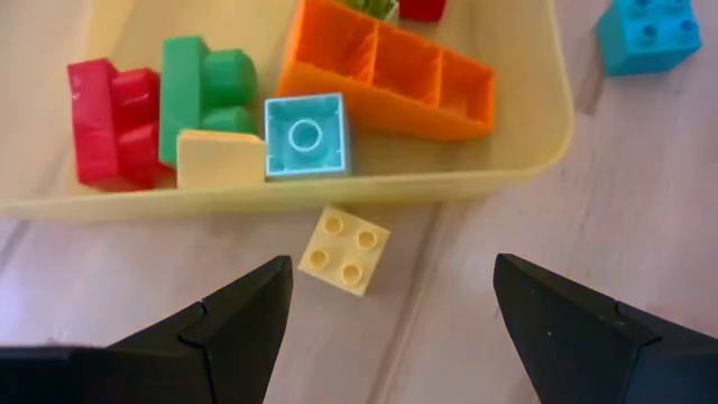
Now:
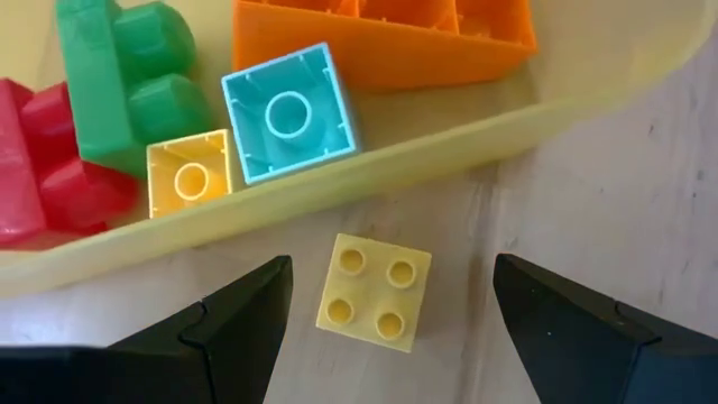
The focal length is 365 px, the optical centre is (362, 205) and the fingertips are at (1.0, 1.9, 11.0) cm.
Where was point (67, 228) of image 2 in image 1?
[129, 176]
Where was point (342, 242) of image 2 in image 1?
[328, 212]
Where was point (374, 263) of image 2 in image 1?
[348, 229]
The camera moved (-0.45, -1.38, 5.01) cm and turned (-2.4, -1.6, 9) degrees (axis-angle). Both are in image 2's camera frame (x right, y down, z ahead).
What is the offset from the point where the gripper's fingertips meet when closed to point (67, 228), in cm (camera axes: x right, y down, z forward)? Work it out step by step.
In image 1: (129, 176)
Lens distortion: small
Without the rotation = (129, 176) rotated by (2.4, 1.6, -9) degrees = (140, 197)
Parallax in x = 140 − 67 = 73 px
Pixels from centre = 140 − 362 = -222 px
Depth = (focal length × move right − pixels from centre × move ahead) ÷ parallax = (365 × (-0.45) − (-222) × 5.01) ÷ 73 = (-164.25 − (-1112.22)) ÷ 73 = 947.97 ÷ 73 = 13.0 cm
Right of the camera = (x − centre x) × depth ÷ focal length = (67 − 362) × 13.0 ÷ 365 = -10.5 cm
Down from the camera = (y − centre y) × depth ÷ focal length = (228 − 205) × 13.0 ÷ 365 = 0.8 cm
Offset = (right, down, depth) − fingertips = (-10.5, 0.8, 13.0) − (1.0, 1.9, 11.0) = (-11.5, -1.1, 2.0) cm
Would the fingertips close on that exact spot? no
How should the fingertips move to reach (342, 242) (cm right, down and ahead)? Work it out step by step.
In image 1: (328, 212)
Lens distortion: small
Without the rotation = (328, 212) rotated by (2.4, 1.6, -9) degrees = (339, 201)
Parallax in y = 201 − 242 = -41 px
Pixels from centre = 201 − 205 = -4 px
Depth = (focal length × move down − pixels from centre × move ahead) ÷ parallax = (365 × (-1.38) − (-4) × 5.01) ÷ (-41) = (-503.7 − (-20.04)) ÷ (-41) = -483.66 ÷ (-41) = 11.8 cm
Right of the camera = (x − centre x) × depth ÷ focal length = (342 − 362) × 11.8 ÷ 365 = -0.6 cm
Down from the camera = (y − centre y) × depth ÷ focal length = (242 − 205) × 11.8 ÷ 365 = 1.2 cm
Offset = (right, down, depth) − fingertips = (-0.6, 1.2, 11.8) − (1.0, 1.9, 11.0) = (-1.6, -0.7, 0.8) cm
Would the fingertips close on that exact spot? maybe
